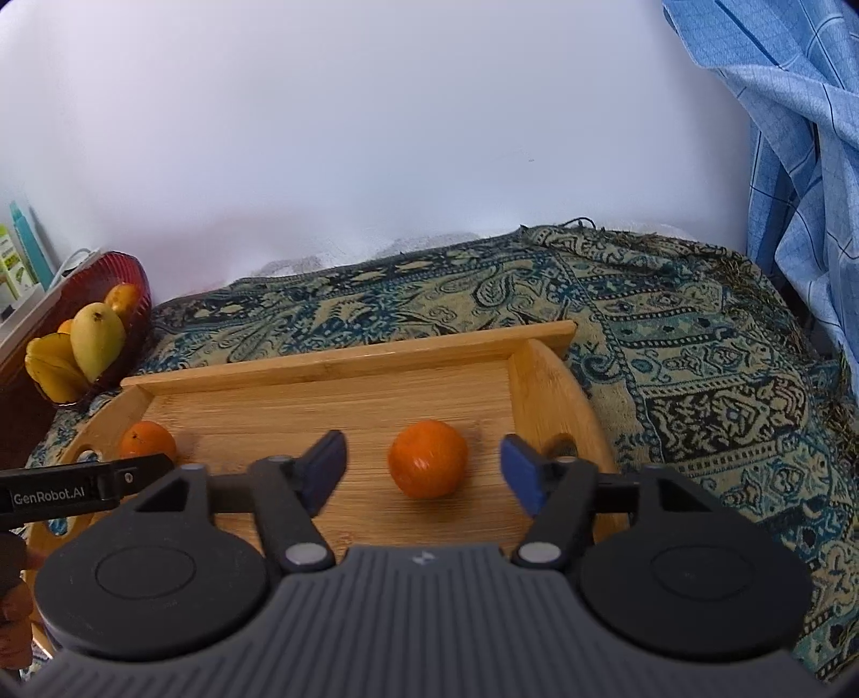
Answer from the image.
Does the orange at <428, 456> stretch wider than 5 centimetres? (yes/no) No.
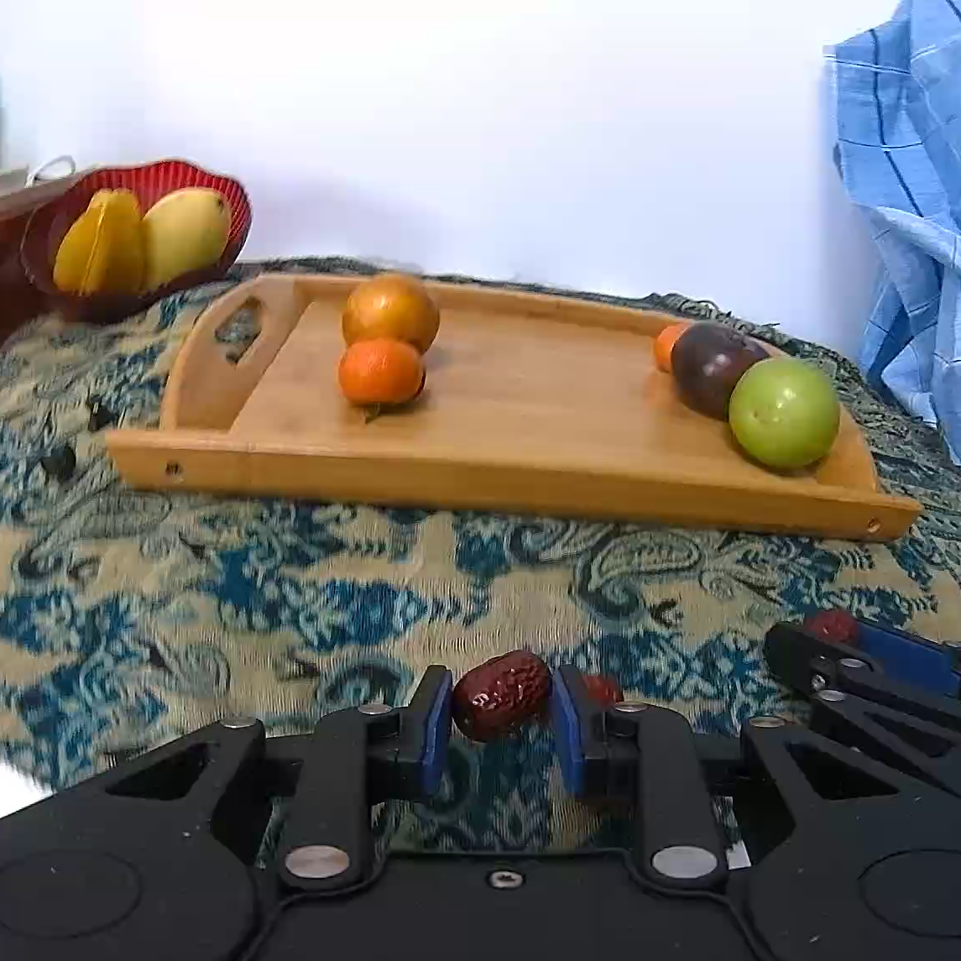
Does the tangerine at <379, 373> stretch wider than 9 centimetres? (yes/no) No.
